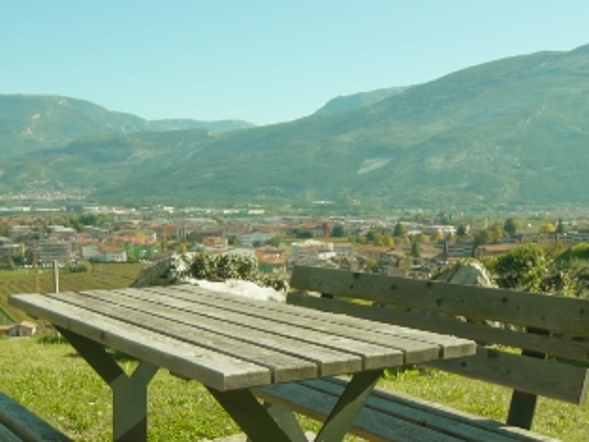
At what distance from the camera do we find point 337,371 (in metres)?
2.63

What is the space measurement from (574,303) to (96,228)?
25.2 m

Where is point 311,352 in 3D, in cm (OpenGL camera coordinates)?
(6, -45, -283)

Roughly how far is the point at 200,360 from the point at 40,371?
18.3 feet

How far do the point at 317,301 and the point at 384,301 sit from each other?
854 millimetres

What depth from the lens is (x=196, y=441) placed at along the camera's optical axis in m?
5.47

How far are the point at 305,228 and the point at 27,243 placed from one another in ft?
21.5

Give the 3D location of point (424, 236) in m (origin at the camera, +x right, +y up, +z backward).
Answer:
(3.55, -0.46, -22.78)

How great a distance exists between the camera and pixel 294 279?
572cm

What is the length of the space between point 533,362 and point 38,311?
93.6 inches

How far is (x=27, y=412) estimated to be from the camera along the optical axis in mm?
3913

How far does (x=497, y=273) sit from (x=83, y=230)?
16269mm

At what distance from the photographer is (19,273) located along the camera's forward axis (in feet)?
89.0

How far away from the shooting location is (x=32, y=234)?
80.0 feet

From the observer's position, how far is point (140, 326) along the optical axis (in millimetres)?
3628

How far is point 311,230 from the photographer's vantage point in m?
18.1

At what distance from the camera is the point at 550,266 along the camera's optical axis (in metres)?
11.7

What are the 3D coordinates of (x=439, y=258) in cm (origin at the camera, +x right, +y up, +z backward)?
(221, -59, -1270)
